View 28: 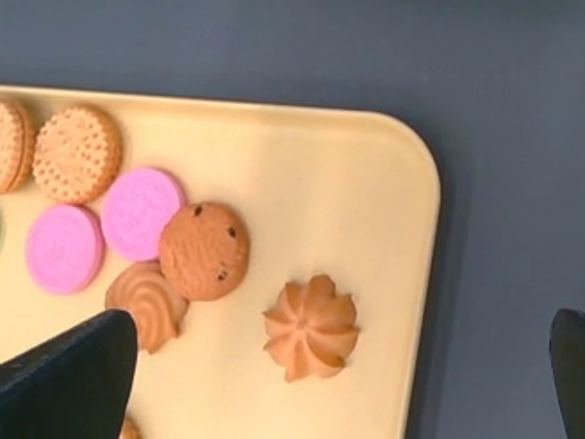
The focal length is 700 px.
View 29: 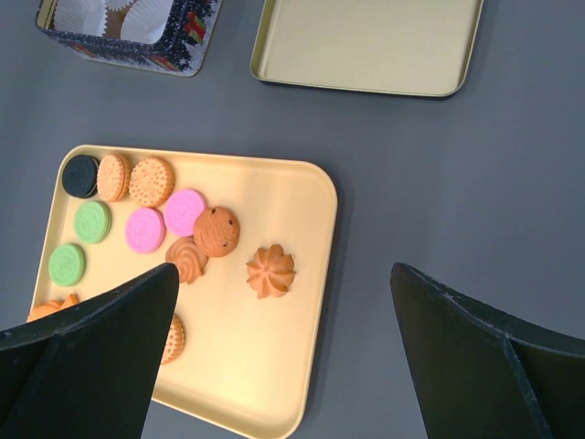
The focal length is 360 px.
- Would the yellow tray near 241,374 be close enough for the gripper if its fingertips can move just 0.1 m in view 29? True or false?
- false
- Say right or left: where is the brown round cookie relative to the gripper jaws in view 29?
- left
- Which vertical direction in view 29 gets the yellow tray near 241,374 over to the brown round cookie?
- up
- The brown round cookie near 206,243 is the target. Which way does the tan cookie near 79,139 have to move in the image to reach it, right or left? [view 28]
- right
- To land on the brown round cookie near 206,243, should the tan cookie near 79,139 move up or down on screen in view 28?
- down
